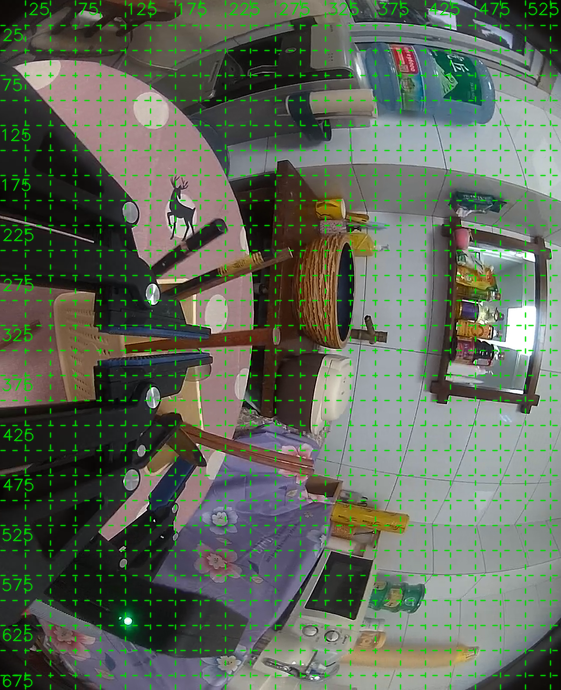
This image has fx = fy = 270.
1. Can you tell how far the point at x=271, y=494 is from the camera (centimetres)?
79.0
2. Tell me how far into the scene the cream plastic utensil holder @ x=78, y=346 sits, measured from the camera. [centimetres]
18.4
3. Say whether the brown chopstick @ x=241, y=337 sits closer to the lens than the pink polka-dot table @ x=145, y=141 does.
Yes.
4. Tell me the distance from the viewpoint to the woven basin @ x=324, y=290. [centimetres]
70.2
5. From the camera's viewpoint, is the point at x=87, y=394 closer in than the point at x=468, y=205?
Yes.
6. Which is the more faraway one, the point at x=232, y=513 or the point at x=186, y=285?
point at x=232, y=513
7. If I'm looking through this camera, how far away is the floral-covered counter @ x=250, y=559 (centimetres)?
65.8
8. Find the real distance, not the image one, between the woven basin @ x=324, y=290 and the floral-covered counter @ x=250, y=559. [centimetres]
88.3
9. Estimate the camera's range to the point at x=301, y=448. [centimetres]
79.2
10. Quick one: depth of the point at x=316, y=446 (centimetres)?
83.6
